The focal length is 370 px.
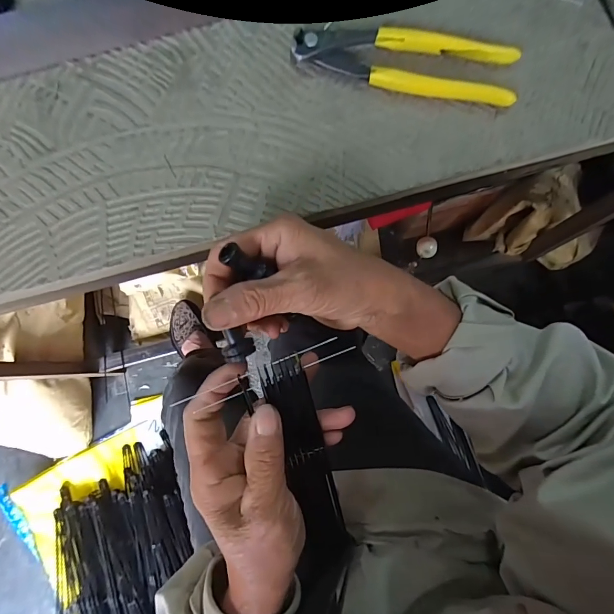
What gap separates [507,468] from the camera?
0.922ft

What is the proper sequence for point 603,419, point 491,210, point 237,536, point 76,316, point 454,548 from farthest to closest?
point 491,210
point 76,316
point 454,548
point 603,419
point 237,536

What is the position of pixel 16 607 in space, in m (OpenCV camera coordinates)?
(-0.759, 0.785, 0.974)

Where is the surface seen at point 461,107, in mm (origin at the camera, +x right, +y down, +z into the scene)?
(115, -148, 277)

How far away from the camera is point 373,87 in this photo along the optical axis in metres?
0.280

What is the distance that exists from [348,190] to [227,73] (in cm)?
13.3

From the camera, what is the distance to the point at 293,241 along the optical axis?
20.9cm

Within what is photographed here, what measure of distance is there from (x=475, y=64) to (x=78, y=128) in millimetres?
302

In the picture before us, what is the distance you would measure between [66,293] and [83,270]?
0.025 metres

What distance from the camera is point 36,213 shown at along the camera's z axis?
26.6 cm

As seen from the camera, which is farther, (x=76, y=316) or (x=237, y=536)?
(x=76, y=316)

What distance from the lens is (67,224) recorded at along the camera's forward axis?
265mm

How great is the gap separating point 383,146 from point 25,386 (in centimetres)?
82.4

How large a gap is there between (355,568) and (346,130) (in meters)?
0.372

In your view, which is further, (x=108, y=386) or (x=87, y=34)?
(x=108, y=386)

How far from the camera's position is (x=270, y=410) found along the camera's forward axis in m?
0.204

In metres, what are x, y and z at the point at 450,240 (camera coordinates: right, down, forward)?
(0.409, -0.190, 1.070)

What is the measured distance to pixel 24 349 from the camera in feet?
2.333

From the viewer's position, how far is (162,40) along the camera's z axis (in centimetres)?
29.2

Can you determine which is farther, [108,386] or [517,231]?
[108,386]

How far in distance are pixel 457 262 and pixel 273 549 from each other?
39.77 inches

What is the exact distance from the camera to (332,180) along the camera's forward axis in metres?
0.267

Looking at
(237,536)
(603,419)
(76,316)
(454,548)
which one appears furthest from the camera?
(76,316)
